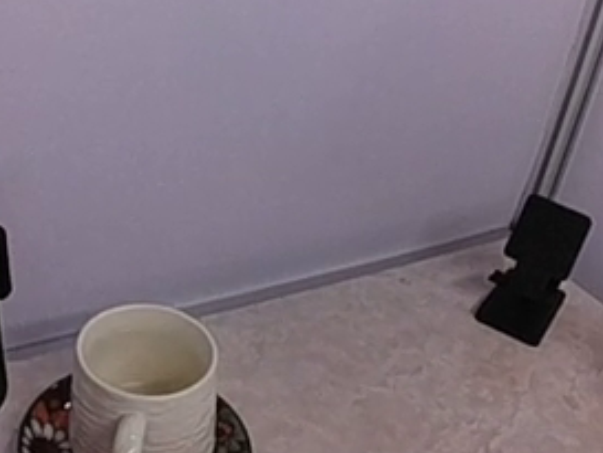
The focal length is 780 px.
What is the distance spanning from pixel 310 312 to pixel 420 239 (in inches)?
8.17

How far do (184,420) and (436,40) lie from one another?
434 mm

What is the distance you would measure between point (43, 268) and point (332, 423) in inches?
10.07

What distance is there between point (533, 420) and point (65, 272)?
40.6cm

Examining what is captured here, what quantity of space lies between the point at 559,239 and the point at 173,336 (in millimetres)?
392

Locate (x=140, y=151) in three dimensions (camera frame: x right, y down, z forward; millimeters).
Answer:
(-125, -57, 596)

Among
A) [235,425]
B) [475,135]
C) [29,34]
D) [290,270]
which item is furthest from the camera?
[475,135]

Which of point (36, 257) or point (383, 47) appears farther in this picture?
point (383, 47)

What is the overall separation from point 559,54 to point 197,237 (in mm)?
468

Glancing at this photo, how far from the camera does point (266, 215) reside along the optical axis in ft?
2.331

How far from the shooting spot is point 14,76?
0.503m

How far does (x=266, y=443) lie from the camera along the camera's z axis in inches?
21.99

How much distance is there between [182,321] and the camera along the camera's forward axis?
516 millimetres

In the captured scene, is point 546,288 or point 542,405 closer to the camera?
point 542,405

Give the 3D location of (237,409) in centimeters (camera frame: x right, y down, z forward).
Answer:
(-5.0, 13.9, 58.5)

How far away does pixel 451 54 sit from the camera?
742 mm

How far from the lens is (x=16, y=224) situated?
0.562 m

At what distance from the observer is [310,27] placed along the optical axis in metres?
0.629

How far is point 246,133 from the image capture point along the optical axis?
0.647m

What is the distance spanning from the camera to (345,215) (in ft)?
2.536

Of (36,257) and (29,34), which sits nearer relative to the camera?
(29,34)

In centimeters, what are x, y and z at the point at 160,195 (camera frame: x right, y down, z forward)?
(-11.5, -2.5, 62.9)

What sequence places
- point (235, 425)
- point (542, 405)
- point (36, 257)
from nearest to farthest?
point (235, 425), point (36, 257), point (542, 405)
